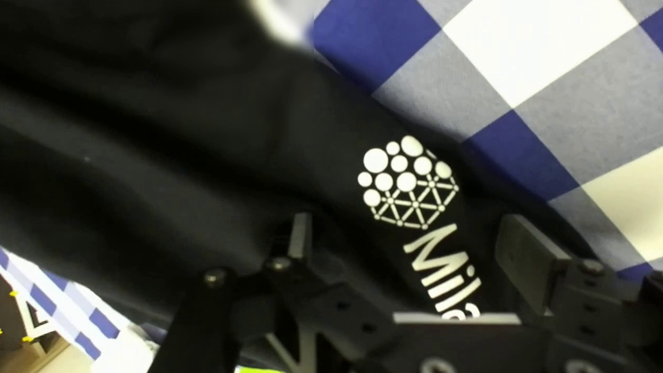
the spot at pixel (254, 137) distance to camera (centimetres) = 15.3
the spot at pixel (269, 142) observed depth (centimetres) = 15.3
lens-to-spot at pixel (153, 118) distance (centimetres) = 14.8
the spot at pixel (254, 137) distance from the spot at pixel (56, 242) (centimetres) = 8.1
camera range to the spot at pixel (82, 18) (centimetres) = 14.1
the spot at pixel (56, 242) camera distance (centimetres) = 14.0
